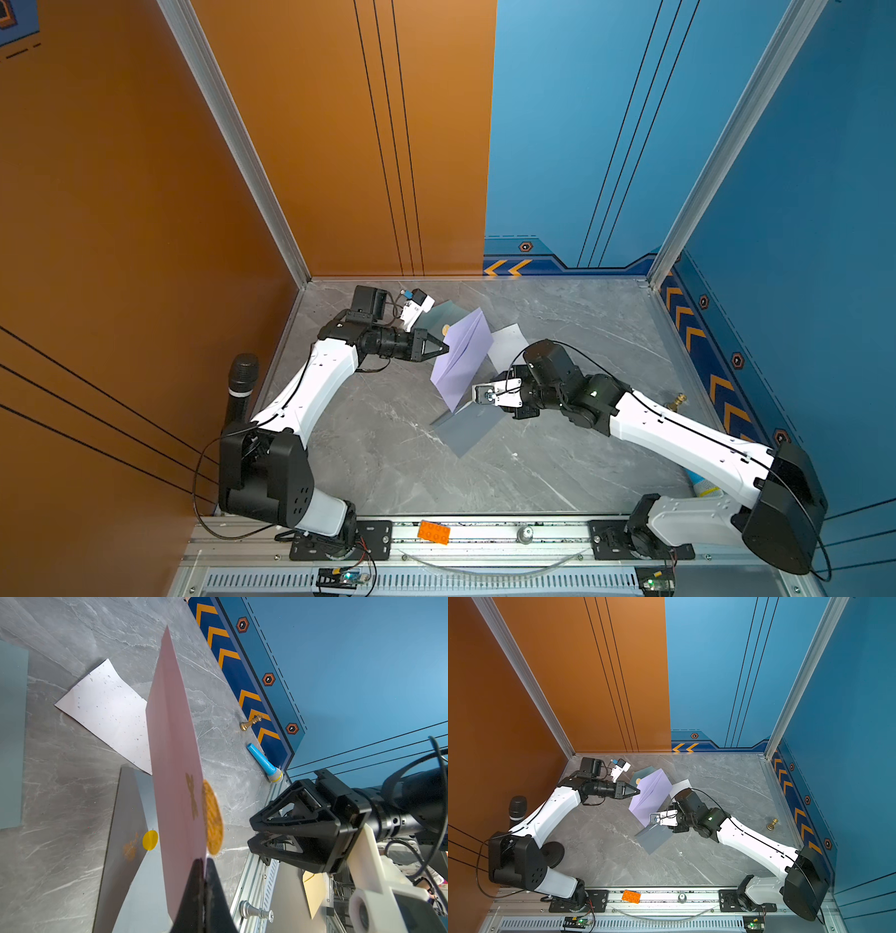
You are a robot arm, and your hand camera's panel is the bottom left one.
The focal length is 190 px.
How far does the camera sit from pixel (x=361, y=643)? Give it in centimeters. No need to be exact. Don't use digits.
Fifty-seven centimetres
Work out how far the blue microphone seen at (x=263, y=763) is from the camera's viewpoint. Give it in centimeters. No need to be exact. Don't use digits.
Sixty-six centimetres
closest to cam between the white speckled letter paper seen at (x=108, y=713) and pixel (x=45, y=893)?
Pixel (x=45, y=893)
